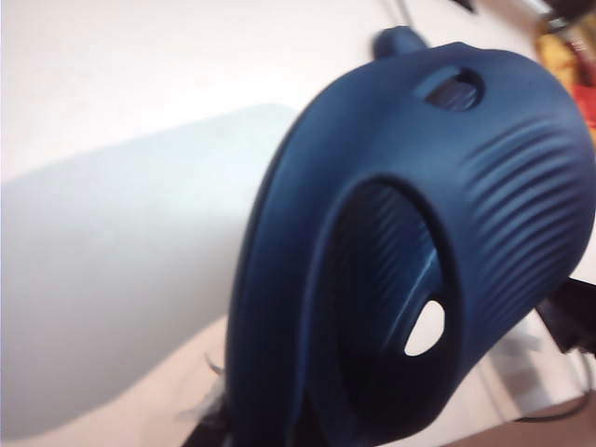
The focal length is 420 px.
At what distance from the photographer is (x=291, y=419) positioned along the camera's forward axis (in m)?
0.085

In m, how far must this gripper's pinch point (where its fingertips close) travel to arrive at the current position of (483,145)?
0.077

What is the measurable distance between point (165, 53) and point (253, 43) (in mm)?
89

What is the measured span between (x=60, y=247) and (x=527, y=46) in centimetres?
86.2

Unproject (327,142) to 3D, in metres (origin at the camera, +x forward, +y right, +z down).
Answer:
(0.091, 0.005, -0.018)

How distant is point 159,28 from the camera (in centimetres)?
32.3

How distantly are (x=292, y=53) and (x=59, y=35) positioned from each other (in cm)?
20.1

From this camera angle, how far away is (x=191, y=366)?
0.266 metres

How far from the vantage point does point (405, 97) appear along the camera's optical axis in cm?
9.6

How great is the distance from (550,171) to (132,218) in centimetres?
23.7

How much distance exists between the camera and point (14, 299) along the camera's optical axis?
0.222m

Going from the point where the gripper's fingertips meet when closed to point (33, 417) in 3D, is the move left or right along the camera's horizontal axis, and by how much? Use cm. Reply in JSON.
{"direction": "left", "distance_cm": 12.8}

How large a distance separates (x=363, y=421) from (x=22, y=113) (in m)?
0.253

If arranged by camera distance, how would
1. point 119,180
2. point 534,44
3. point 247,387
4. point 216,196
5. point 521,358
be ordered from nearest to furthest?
point 247,387 → point 119,180 → point 216,196 → point 521,358 → point 534,44

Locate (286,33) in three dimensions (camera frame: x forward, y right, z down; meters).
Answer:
(0.407, -0.019, -0.184)

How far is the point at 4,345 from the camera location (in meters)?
0.214

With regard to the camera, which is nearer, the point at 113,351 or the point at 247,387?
the point at 247,387

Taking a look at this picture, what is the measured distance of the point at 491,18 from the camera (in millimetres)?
733

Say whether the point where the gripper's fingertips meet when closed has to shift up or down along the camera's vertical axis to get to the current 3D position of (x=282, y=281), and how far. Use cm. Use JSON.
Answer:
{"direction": "up", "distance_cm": 2.6}

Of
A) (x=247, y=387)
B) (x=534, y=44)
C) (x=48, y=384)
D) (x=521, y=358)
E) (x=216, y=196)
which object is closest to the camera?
(x=247, y=387)

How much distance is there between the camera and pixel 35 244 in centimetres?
23.5

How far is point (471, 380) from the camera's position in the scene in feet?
1.384

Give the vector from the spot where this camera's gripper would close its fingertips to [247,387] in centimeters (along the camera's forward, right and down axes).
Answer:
(-0.9, -0.3, -0.5)

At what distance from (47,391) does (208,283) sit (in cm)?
10.7

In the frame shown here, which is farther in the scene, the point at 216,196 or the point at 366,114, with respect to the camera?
the point at 216,196

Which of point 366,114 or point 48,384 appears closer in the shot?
point 366,114

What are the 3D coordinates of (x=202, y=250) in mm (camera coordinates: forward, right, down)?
(292, -71, 18)
